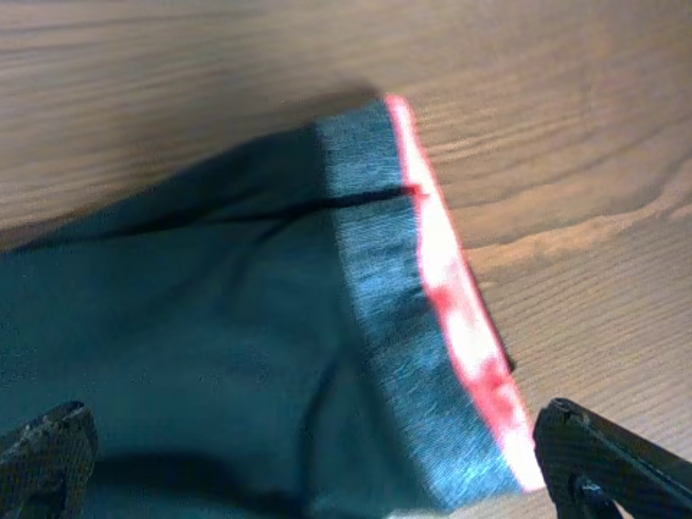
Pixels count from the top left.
Say how much deeper the point at (35, 36) sits than the point at (645, 486).
16.3cm

Has the point at (90, 114) got more than 10cm of space between it and the camera? Reply YES or NO.
YES

Report the point-to-point distance between the point at (498, 257) and the point at (162, 160).
19.7cm

